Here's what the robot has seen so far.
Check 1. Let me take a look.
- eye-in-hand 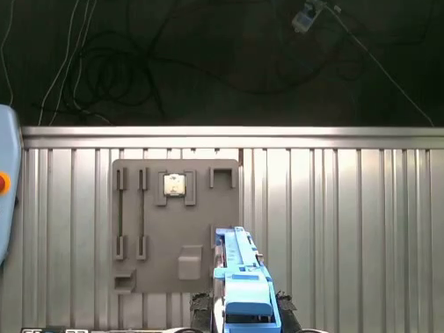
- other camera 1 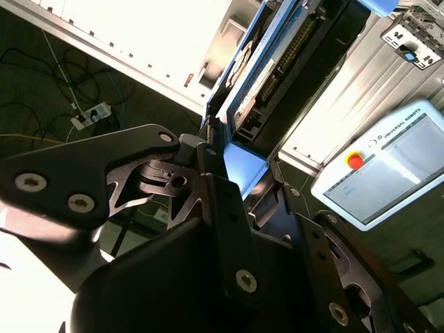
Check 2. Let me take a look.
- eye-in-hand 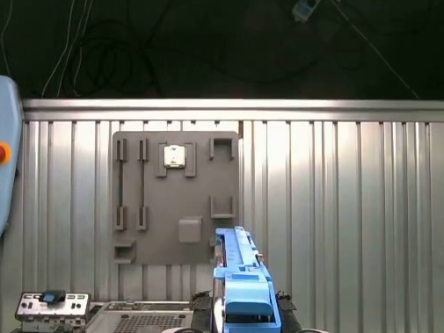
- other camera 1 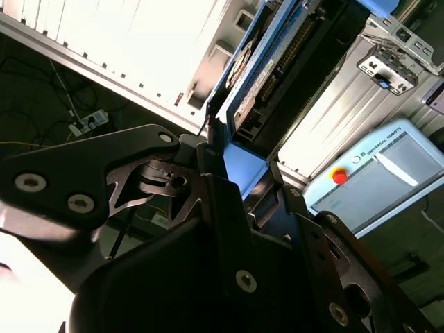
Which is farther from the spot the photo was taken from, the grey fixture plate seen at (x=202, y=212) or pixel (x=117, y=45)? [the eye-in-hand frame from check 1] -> Pixel (x=117, y=45)
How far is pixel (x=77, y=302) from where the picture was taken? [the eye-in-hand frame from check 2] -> 0.43 m
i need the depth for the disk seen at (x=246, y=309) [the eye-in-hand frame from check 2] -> 0.13 m
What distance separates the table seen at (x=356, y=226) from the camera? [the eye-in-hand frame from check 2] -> 0.58 m
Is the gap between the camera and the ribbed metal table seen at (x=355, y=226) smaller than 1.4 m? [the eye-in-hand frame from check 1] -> Yes
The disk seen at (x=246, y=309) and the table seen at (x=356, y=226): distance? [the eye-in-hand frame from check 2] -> 0.50 m
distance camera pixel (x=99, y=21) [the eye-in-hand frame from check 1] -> 1.41 m
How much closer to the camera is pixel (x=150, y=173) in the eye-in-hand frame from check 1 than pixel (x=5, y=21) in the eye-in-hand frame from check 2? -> 0.84 m
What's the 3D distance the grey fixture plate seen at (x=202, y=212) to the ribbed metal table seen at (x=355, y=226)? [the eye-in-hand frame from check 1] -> 0.26 m
